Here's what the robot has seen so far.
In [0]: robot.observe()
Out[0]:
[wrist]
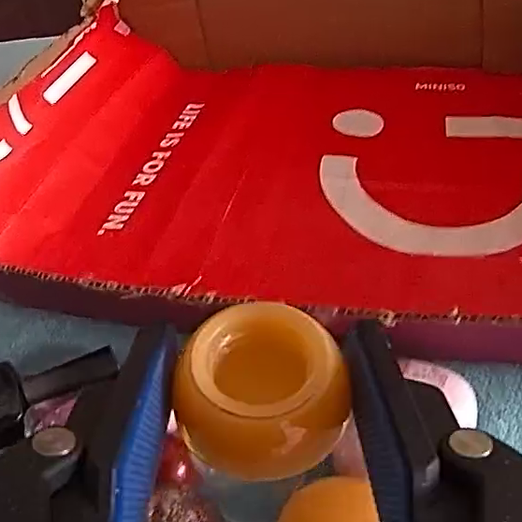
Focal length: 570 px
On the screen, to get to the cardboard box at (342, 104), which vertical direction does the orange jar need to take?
Up
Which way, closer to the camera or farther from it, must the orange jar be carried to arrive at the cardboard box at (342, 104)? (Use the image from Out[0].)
Farther
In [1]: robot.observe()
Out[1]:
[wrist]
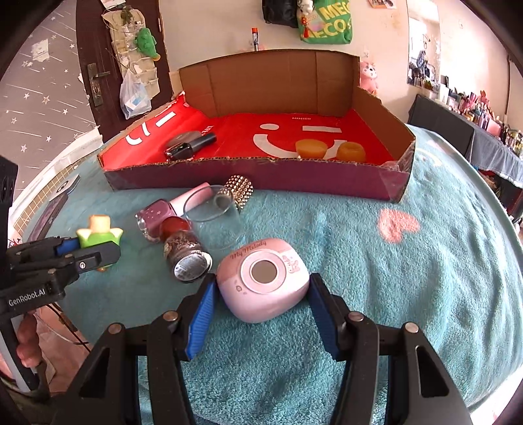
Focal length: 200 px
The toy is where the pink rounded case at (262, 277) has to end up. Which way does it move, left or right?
Left
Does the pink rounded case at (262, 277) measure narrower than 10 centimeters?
Yes
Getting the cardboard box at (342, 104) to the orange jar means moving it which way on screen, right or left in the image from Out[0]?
Left
